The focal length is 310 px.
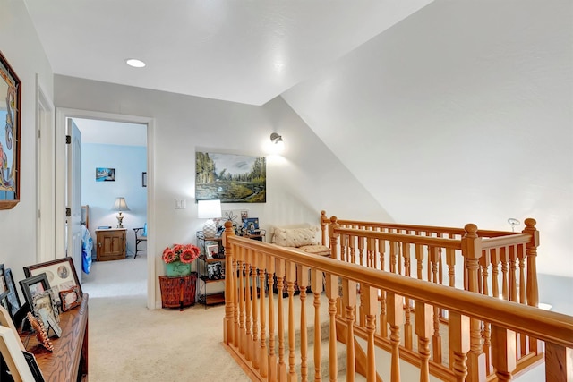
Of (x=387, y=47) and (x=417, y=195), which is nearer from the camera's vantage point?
(x=387, y=47)

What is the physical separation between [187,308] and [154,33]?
260 centimetres

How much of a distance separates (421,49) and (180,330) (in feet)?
9.81

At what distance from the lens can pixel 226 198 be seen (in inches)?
145

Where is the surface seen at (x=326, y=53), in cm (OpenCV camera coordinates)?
(31, -108, 242)

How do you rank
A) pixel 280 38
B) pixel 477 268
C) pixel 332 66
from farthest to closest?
pixel 332 66
pixel 280 38
pixel 477 268

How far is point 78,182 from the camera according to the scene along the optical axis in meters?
3.41

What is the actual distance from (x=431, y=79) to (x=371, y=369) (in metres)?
2.12

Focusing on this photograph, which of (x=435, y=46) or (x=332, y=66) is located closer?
(x=435, y=46)

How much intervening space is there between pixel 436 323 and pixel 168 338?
207 centimetres

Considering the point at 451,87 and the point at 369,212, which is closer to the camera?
the point at 451,87

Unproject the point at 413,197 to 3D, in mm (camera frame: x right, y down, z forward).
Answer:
(1546, 76, 3770)

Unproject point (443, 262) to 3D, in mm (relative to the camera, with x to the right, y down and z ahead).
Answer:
(1813, 826, 3564)

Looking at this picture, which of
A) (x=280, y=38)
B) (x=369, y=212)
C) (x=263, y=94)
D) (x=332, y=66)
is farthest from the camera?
(x=369, y=212)

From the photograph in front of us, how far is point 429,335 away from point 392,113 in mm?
2332

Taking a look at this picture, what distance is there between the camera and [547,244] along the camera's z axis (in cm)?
310

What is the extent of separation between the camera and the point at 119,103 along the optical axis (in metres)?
3.13

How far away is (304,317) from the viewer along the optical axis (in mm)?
1532

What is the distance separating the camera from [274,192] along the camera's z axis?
4.03 m

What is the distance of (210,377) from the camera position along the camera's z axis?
2020 millimetres

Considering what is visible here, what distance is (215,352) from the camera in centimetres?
234

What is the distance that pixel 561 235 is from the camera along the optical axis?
294cm

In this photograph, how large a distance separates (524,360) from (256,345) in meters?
1.74
